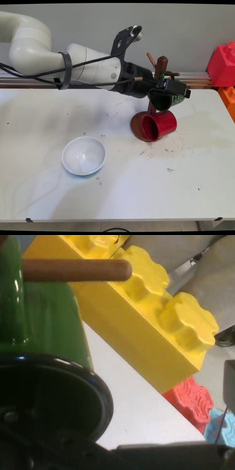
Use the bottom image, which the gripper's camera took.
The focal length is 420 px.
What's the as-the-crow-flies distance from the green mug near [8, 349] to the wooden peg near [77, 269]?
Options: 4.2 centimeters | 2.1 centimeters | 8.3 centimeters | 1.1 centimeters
4.2 centimeters
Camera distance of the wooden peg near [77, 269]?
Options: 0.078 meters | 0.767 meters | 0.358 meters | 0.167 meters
0.167 meters
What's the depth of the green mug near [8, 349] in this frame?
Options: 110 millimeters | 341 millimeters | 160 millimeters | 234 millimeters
160 millimeters
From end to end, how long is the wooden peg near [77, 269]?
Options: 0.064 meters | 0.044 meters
0.044 meters
